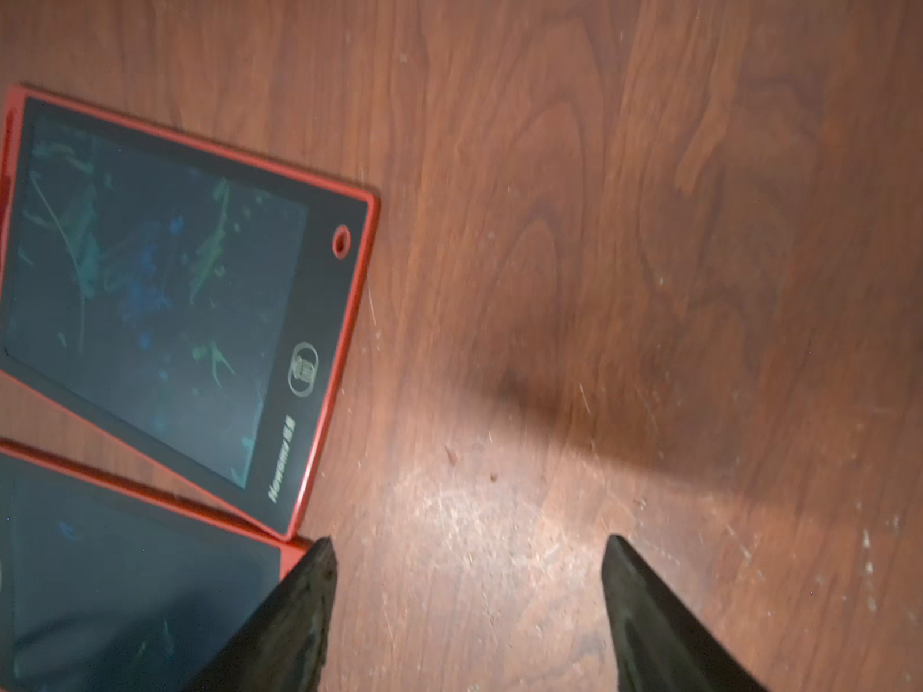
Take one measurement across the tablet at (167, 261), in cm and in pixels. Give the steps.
True size ~ 14.1 cm
Edges: (116, 437), (204, 140)
Size in pixels = sqrt((204 - 116)**2 + (437 - 140)**2) = 310 px
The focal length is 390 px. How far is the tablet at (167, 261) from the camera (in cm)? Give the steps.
Distance = focal length * true size / size in pixels = 390 * 14.1 / 310 = 17.7 cm
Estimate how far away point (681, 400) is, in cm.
12.7
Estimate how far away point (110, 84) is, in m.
0.18
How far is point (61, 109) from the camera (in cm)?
18.7
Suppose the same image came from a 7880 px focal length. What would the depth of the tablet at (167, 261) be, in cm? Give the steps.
Distance = focal length * true size / size in pixels = 7880 * 14.1 / 310 = 358.4 cm
